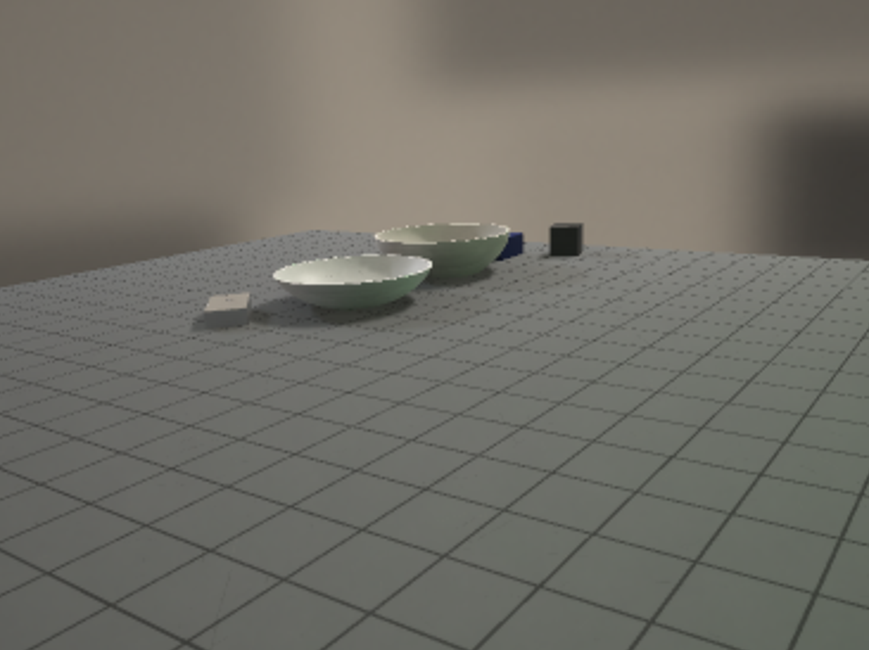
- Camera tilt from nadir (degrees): 76 degrees
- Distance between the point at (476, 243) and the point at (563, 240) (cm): 16.8 cm
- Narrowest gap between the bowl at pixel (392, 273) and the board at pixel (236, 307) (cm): 2.8 cm
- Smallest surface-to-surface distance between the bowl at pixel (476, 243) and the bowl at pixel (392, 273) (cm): 1.0 cm
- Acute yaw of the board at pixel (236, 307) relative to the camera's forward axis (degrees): 9 degrees
